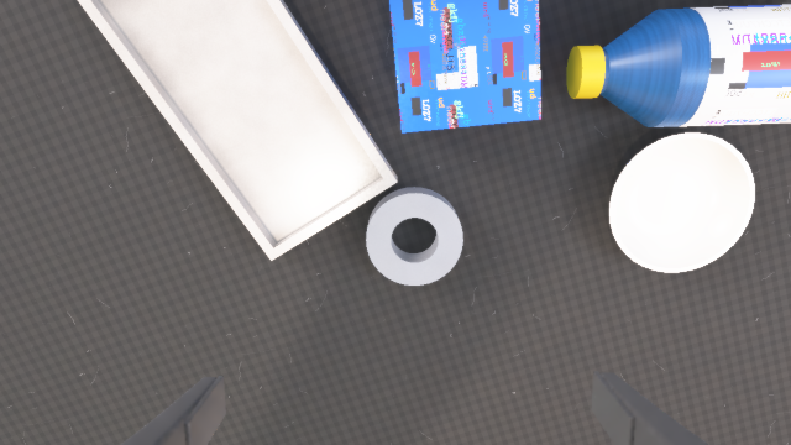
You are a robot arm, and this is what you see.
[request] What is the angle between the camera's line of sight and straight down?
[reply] Approximately 16°.
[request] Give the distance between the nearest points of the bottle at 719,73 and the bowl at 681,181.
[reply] Approximately 0.3 inches.
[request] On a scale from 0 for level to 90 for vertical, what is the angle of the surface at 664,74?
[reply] Approximately 34°.
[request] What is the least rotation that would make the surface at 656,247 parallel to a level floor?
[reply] Approximately 41°.
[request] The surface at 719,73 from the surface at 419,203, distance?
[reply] Approximately 7.3 inches.
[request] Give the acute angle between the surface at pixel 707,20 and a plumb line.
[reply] Approximately 40°.
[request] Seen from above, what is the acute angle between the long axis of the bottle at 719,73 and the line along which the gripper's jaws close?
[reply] Approximately 1°.
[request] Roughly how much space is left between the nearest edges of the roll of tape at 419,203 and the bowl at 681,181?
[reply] Approximately 3.8 inches.
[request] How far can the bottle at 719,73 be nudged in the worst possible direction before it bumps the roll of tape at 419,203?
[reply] Approximately 4.0 inches.
